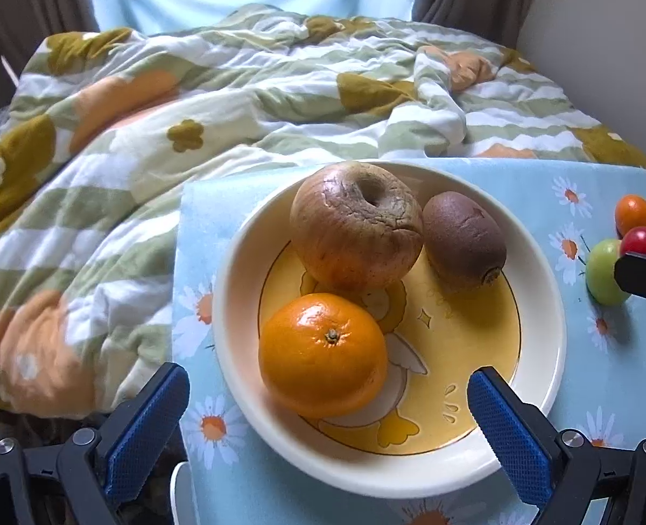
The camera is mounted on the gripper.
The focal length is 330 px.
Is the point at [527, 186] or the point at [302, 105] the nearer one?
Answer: The point at [527, 186].
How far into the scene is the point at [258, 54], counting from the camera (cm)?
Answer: 66.0 cm.
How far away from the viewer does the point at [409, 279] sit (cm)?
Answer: 20.1 cm.
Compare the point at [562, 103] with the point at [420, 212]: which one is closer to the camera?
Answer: The point at [420, 212].
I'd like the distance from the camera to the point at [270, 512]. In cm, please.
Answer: 13.3 cm.
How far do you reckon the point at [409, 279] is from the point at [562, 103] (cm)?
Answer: 88.4 cm.
